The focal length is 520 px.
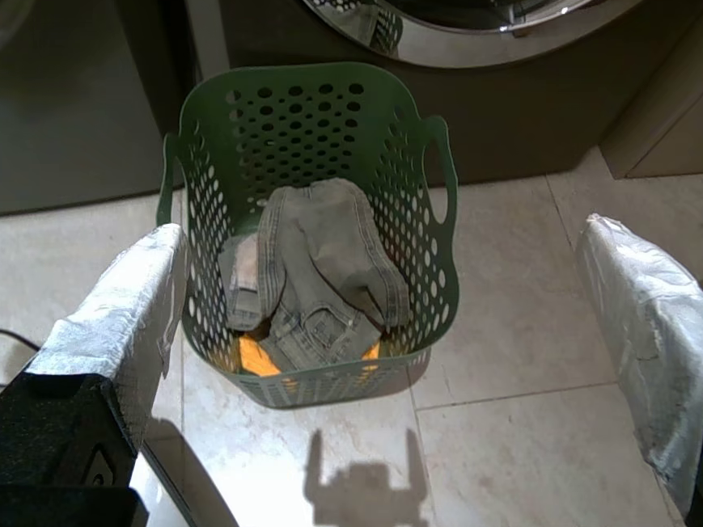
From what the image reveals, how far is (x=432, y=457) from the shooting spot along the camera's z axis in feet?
2.507

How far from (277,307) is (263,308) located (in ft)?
0.092

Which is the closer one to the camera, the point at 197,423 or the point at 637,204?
the point at 197,423

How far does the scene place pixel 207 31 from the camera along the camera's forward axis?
0.632m

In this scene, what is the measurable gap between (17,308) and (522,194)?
34.91 inches

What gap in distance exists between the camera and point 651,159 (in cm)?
97.8

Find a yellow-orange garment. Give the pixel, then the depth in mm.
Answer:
(256,356), 770 mm

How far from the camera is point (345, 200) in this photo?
0.749 m

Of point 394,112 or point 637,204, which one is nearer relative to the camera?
point 394,112

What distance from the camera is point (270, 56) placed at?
65.8 cm

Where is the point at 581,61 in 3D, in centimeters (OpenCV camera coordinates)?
(32.3, -28.4, 73.8)

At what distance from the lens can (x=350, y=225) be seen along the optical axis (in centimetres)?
73.2

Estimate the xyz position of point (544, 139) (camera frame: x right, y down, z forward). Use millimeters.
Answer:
(326, -211, 892)

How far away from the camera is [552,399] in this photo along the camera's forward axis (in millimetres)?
820

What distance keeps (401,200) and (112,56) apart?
410 mm

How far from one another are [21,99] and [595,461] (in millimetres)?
941

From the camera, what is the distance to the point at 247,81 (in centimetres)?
66.0

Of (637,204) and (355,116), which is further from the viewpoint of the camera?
(637,204)
